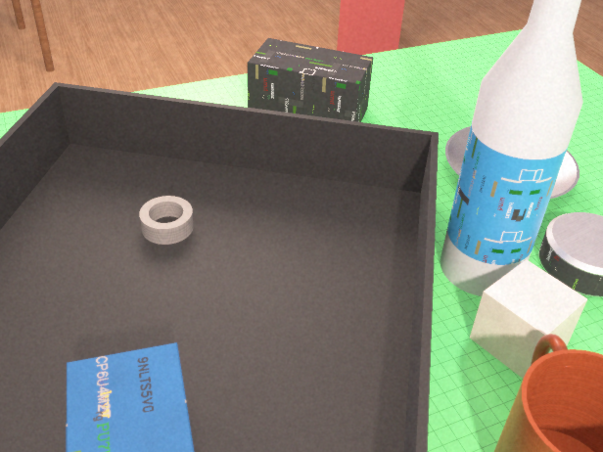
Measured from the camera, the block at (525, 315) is 50.5 cm away.
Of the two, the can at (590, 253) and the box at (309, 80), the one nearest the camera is the can.
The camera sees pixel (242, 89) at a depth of 85.6 cm.
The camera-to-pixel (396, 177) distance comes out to 69.6 cm.
